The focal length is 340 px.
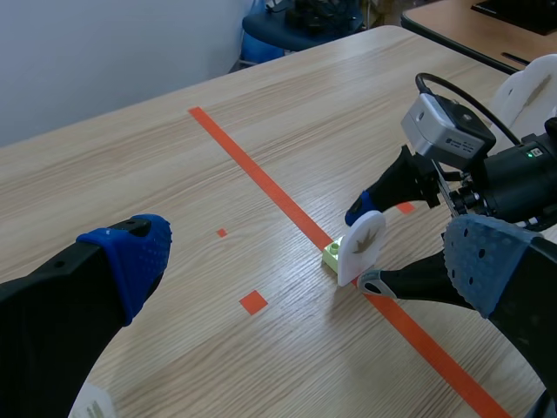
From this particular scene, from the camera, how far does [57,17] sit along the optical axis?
0.888 metres

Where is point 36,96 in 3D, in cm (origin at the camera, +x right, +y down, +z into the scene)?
(-65.9, -32.2, 91.0)

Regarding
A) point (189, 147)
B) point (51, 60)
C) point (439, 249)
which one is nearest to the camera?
point (439, 249)

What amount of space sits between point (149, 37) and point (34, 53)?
1.421ft

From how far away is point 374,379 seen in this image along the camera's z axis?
0.935 feet

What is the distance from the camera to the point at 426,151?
22.1cm

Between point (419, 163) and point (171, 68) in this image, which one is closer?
point (419, 163)

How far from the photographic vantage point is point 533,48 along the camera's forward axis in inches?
27.88

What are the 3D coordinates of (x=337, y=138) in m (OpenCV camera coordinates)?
(0.080, -0.111, 0.492)

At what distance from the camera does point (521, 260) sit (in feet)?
0.260

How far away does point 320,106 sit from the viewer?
21.44 inches

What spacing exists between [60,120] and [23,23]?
0.854ft

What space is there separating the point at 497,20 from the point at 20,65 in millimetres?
1158

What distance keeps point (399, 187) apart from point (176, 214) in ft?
0.799

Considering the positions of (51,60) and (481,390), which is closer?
(481,390)

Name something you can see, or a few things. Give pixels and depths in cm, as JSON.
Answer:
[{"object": "card", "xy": [363, 246], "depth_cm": 30.1}]

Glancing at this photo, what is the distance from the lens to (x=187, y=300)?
32.6cm

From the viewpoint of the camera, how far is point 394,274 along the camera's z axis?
0.836 feet
